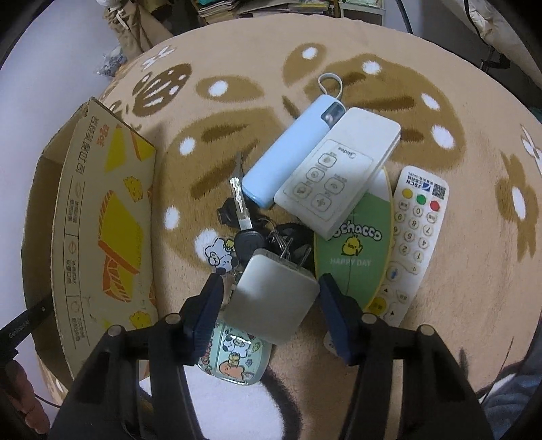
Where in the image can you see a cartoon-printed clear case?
(234,355)

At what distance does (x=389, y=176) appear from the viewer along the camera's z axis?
13.9cm

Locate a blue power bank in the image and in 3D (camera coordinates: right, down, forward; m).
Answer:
(291, 156), at (0.015, -0.050, 0.145)

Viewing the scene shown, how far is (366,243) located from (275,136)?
0.389 ft

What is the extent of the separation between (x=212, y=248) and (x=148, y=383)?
0.181 metres

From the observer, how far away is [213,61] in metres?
0.223

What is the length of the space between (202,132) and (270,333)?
19.1 cm

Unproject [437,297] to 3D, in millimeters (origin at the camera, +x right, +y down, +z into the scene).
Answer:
(124, 53, 110)

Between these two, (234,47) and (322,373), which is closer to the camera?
(322,373)

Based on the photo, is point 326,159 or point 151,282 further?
point 151,282

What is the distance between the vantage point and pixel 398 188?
0.126m

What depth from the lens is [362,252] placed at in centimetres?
12.1

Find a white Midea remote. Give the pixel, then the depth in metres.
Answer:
[338, 172], 0.132 metres

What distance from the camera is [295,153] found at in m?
0.145

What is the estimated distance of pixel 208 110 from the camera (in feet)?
0.650

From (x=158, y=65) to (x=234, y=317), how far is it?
1.426 ft

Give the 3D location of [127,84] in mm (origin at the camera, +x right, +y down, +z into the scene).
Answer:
(-303, -299, 290)

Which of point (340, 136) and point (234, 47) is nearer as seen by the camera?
point (340, 136)

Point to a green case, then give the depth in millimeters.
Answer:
(356, 250), 123 millimeters

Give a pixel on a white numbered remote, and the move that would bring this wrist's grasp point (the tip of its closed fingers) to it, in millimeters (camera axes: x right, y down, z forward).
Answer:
(413, 230), offset (94, -33, -14)

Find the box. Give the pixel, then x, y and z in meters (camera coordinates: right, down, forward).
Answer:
(101, 230), at (-0.129, 0.004, 0.122)

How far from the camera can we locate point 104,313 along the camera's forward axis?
4.18 inches

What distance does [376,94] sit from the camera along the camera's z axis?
0.154m
